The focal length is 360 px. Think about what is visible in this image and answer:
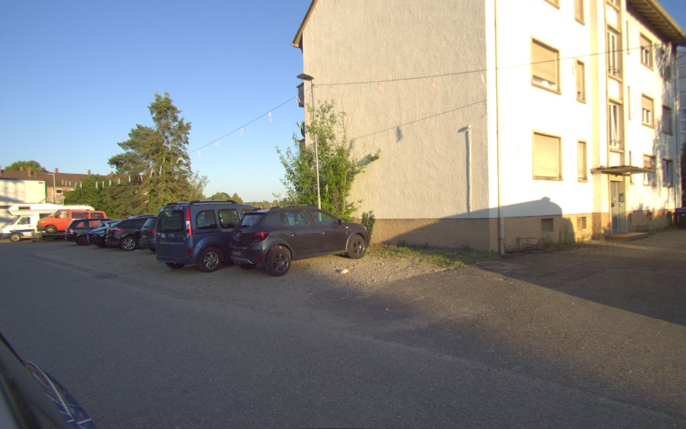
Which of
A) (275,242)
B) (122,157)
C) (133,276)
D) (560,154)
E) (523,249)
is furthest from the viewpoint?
(122,157)

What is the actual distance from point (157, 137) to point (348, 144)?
49634 mm

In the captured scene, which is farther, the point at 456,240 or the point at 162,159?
the point at 162,159

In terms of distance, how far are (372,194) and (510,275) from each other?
714 cm

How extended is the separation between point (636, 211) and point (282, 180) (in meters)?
15.4

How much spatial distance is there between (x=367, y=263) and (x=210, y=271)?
4.09m

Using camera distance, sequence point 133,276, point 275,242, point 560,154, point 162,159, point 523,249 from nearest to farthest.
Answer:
point 275,242 → point 133,276 → point 523,249 → point 560,154 → point 162,159

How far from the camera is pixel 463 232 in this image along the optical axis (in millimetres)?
10155

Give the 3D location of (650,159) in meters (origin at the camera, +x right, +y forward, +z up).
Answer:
(14.99, 17.09, 2.52)

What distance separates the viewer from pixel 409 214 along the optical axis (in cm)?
1183

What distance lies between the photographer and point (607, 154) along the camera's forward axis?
13206 mm

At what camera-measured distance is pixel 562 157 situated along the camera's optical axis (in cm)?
1171

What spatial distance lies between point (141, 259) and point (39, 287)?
15.3ft

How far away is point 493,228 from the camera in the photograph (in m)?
9.47

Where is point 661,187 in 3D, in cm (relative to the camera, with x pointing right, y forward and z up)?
(1593, 1755, 124)

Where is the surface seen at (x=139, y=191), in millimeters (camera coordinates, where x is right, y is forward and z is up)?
(-32055, 57635, 3357)

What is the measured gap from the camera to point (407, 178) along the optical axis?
467 inches

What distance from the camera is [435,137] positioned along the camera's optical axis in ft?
35.6

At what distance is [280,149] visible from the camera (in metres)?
14.5

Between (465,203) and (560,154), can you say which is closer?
(465,203)

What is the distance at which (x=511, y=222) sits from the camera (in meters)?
10.0

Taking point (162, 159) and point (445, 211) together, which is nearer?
point (445, 211)

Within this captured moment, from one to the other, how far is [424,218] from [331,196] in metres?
3.84
